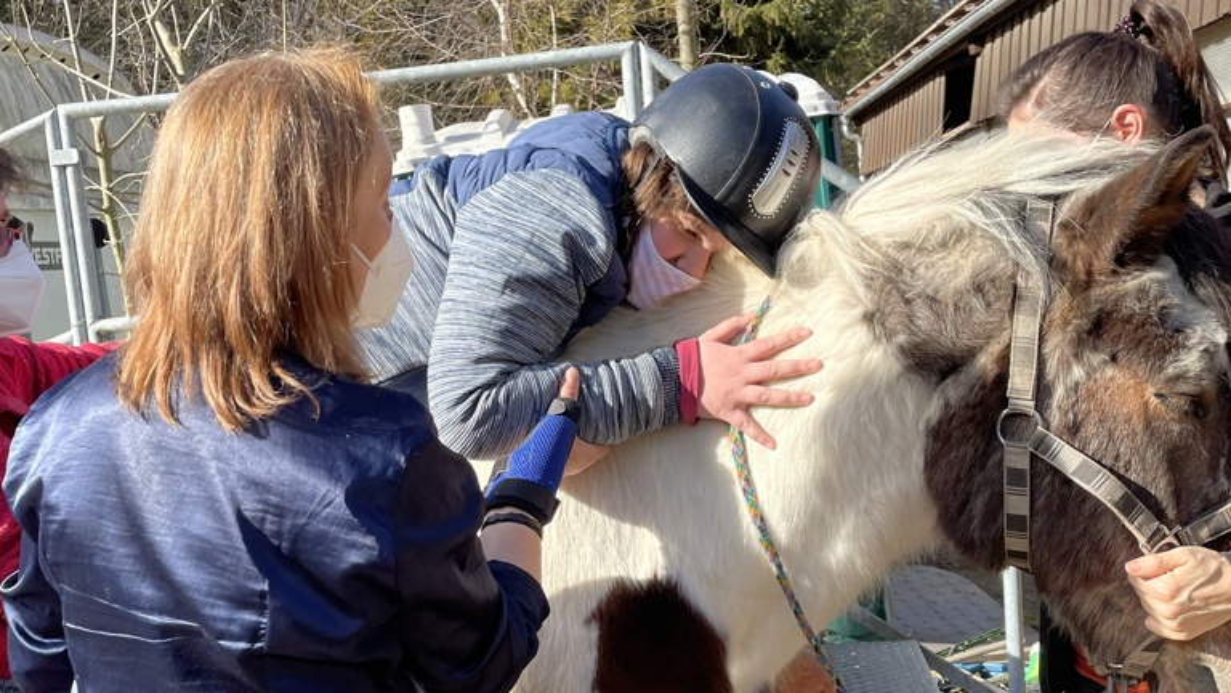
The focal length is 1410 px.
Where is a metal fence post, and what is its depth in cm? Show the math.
Position in the image: (79, 220)
Endpoints: (63, 109), (95, 340)
Size in pixels = √((95 - 63)² + (340 - 109)²) = 233 px
Real size ≈ 56.9 cm
Depth = focal length · real size / size in pixels = 1410 · 56.9 / 233 = 344.3 cm
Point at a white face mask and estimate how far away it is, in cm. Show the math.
Position in the image: (383, 281)
Endpoints: (363, 328), (401, 231)
Size in pixels = √((401 - 363)² + (328 - 231)²) = 104 px
Real size ≈ 12.3 cm
Depth = focal length · real size / size in pixels = 1410 · 12.3 / 104 = 166.8 cm
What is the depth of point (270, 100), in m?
1.49
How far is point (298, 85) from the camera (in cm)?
150.6
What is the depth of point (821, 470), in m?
1.83
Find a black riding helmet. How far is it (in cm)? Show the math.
Position in the image: (738, 153)
Endpoints: (683, 76), (789, 231)
Size in pixels = √((789 - 683)² + (231 - 76)²) = 188 px
Real size ≈ 26.0 cm
Depth = focal length · real size / size in pixels = 1410 · 26.0 / 188 = 195.0 cm
